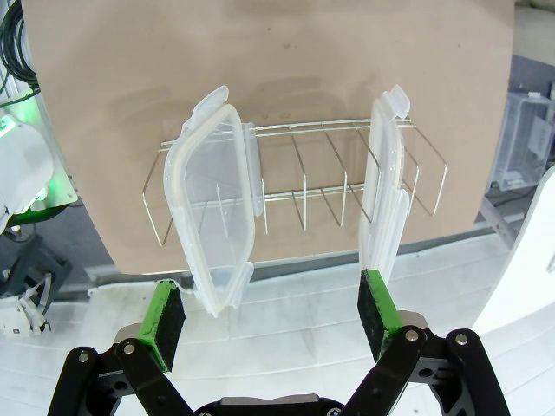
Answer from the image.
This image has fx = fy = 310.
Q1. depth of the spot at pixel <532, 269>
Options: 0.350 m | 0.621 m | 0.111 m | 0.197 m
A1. 0.621 m

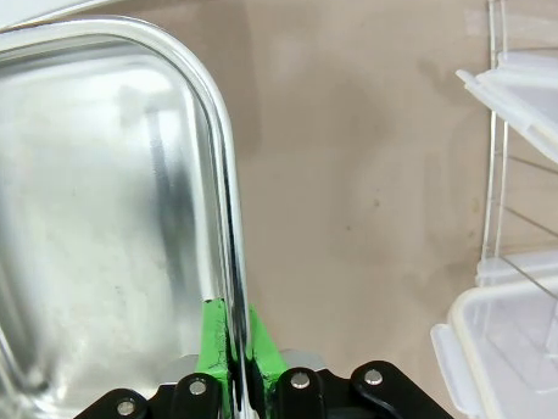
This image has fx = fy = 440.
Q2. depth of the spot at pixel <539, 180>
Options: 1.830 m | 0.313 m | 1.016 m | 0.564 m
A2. 0.313 m

